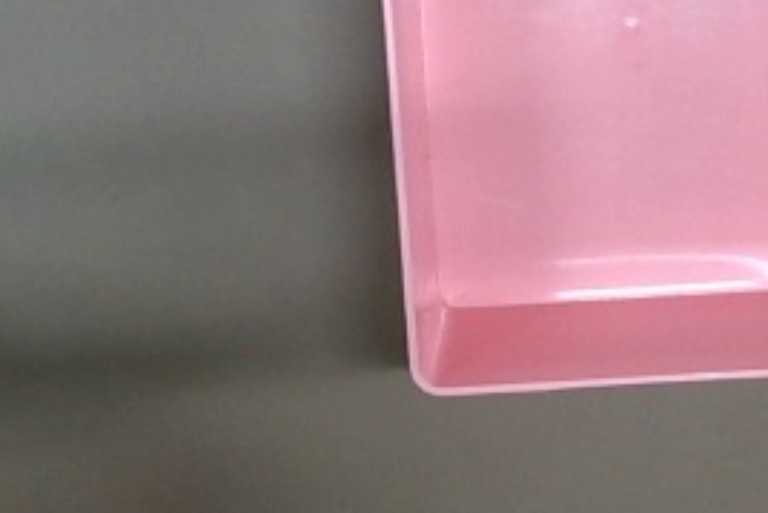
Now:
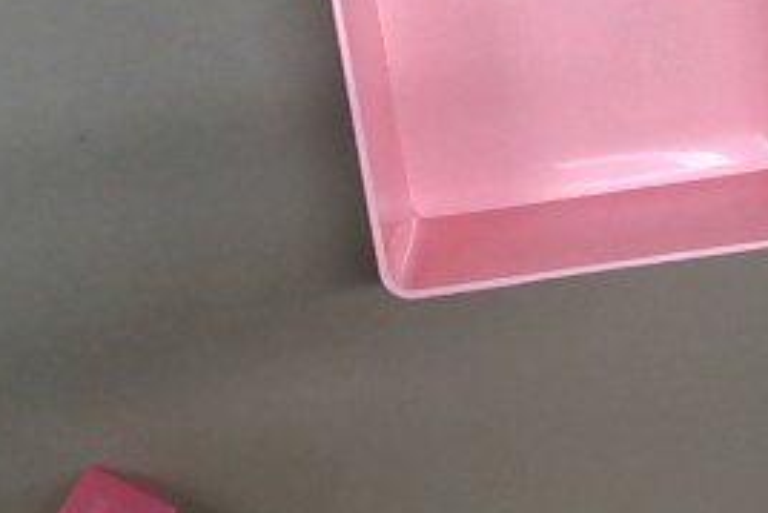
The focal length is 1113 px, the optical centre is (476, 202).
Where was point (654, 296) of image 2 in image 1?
[675, 405]
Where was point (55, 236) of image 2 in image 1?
[77, 292]
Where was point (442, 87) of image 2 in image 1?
[483, 178]
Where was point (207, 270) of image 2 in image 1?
[227, 340]
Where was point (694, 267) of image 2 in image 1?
[718, 379]
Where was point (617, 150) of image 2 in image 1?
[652, 256]
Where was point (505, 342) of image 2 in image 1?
[521, 438]
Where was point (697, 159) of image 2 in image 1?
[731, 271]
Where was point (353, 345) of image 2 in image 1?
[368, 428]
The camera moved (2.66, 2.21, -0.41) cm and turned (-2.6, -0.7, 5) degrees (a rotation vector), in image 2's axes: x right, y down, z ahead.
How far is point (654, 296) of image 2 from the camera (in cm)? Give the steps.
Match in image 1: (675, 405)
Lens distortion: small
Corrected for the turn = (675, 405) rotated by (2.6, 0.7, -5) degrees = (702, 335)
Shift in x = 702 - 654 = 48 px
Pixels from centre = 702 - 476 = 226 px
Depth = (focal length * move right - pixels from centre * move ahead) / shift = (1113 * 2.66 - 226 * (-0.41)) / 48 = (2960.58 - (-92.66)) / 48 = 3053.24 / 48 = 63.6 cm
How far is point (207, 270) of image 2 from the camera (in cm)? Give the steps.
Match in image 1: (227, 340)
Lens distortion: small
Corrected for the turn = (227, 340) rotated by (2.6, 0.7, -5) degrees = (253, 309)
Shift in x = 253 - 207 = 46 px
Pixels from centre = 253 - 476 = -223 px
Depth = (focal length * move right - pixels from centre * move ahead) / shift = (1113 * 2.66 - (-223) * (-0.41)) / 46 = (2960.58 - 91.43) / 46 = 2869.15 / 46 = 62.4 cm
